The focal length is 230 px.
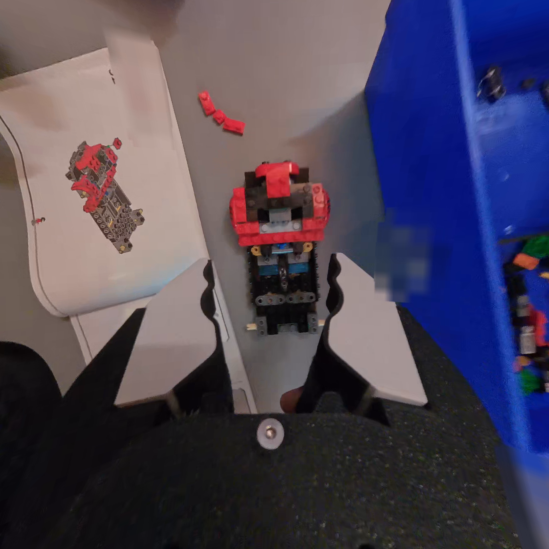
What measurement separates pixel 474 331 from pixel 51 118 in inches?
12.17

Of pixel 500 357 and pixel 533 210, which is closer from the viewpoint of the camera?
pixel 500 357

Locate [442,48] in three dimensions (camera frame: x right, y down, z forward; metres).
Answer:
(0.066, -0.089, 0.090)

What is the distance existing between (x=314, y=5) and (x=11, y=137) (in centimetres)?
25.5

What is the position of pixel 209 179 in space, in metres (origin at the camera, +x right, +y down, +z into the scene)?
(-0.053, -0.076, 0.186)

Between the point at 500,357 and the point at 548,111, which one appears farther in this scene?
the point at 548,111

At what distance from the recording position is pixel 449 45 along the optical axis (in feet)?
0.283

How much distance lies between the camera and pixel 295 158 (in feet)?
0.606

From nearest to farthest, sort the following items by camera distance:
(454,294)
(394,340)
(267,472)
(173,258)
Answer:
(267,472), (394,340), (454,294), (173,258)

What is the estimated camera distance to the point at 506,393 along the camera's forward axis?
91 millimetres

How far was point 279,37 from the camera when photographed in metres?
0.178

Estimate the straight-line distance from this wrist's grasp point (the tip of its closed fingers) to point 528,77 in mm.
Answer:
241

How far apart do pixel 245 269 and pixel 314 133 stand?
0.401 ft

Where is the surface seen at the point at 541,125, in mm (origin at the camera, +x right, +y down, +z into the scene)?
(205, -115, 177)

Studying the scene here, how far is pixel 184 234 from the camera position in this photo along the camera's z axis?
0.566ft

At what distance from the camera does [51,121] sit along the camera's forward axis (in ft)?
0.586

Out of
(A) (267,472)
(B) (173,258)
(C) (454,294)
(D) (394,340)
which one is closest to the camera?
(A) (267,472)

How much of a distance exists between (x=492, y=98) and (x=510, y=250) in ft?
0.386

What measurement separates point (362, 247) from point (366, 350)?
13.4cm

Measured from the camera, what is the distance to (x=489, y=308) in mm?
91

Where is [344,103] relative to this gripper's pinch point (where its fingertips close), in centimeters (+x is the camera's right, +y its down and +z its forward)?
(5.6, -12.5, 3.8)

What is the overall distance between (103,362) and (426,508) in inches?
3.31

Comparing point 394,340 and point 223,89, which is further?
point 223,89

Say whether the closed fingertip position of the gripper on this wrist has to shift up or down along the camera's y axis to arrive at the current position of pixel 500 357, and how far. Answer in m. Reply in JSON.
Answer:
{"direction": "down", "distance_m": 0.042}

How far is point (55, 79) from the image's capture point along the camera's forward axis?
0.583 ft

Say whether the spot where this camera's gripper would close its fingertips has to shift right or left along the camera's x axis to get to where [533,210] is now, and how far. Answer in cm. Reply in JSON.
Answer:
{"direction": "right", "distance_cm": 20.4}

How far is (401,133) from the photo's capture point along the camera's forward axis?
13.5 centimetres
